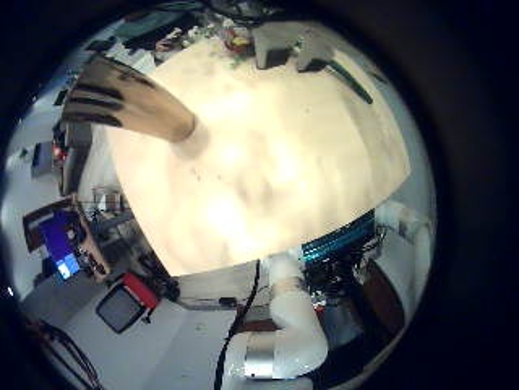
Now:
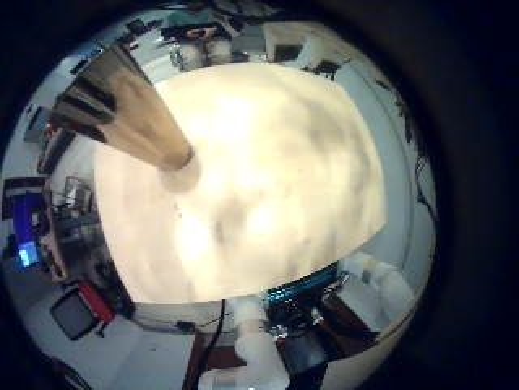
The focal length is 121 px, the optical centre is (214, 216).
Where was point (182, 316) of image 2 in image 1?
[224, 292]
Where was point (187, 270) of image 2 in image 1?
[217, 233]
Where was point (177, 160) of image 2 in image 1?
[184, 129]
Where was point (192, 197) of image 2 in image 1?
[208, 160]
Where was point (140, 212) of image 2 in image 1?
[165, 187]
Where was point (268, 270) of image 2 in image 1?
[299, 222]
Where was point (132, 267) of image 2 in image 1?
[167, 241]
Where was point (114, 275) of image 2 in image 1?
[157, 263]
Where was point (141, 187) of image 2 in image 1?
[162, 165]
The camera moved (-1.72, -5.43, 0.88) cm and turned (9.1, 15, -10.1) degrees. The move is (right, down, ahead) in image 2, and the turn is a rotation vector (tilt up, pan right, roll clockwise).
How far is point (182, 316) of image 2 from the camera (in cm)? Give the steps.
Same point in image 1: (224, 292)
Lens distortion: too large to triangulate
Depth: about 116.7 cm
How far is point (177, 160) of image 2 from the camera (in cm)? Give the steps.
Same point in image 1: (184, 129)
Lens distortion: too large to triangulate
Depth: about 23.9 cm
